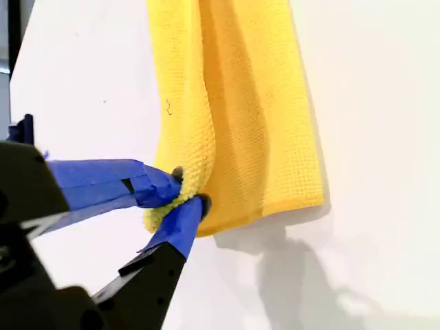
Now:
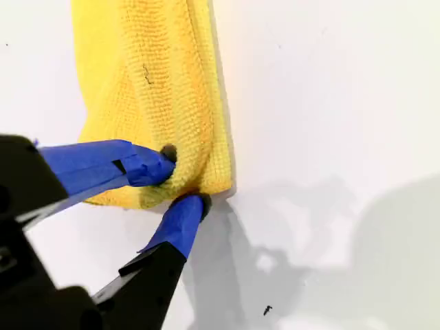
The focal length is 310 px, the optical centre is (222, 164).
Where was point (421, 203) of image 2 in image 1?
out of view
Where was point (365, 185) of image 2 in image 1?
out of view
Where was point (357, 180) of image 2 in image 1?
out of view
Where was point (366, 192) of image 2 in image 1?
out of view
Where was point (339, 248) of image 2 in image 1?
out of view
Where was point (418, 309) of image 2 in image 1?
out of view
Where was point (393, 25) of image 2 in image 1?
out of view
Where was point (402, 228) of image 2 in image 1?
out of view
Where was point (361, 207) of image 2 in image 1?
out of view
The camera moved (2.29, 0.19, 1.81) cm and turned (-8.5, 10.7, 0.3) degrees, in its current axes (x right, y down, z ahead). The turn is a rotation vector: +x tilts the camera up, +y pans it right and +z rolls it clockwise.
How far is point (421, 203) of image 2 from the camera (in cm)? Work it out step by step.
Same point in image 1: out of view, so can't triangulate
Depth by eye ≈ 12.0 cm
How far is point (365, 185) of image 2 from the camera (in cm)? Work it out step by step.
Same point in image 1: out of view, so can't triangulate
Depth by eye ≈ 13.0 cm
